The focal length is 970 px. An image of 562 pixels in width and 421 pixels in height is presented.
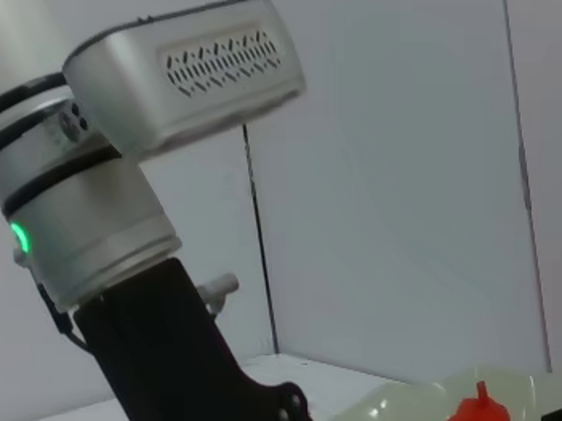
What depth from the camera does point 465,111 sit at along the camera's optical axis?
0.749m

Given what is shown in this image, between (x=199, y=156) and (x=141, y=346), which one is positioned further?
(x=199, y=156)

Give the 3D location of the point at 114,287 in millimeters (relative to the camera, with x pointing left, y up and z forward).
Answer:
(63, -29, 370)

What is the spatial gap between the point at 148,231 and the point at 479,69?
42.0 cm

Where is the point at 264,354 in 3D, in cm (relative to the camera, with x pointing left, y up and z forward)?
(1.7, -15.6, 105.8)

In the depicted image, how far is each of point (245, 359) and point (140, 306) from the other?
0.689m

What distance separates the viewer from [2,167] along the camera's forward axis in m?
0.378

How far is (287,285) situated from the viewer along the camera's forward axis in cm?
102.7

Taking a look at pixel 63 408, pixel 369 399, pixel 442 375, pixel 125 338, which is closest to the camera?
pixel 125 338

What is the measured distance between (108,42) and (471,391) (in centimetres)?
42.4

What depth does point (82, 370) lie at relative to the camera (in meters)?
0.960

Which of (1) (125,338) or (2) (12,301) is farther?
(2) (12,301)

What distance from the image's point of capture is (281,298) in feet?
3.429

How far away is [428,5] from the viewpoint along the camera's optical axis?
76.4 cm

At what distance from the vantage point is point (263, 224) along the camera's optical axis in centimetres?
104.9

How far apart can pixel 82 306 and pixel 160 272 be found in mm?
32

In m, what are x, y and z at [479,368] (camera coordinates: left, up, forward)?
(-0.136, -0.109, 0.665)

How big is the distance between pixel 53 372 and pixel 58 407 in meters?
0.034

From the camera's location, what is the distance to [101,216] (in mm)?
371

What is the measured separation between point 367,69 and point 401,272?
182 mm

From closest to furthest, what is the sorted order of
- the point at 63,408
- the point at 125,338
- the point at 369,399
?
the point at 125,338, the point at 369,399, the point at 63,408

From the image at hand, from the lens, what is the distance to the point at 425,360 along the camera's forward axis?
846 millimetres

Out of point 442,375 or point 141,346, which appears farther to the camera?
point 442,375
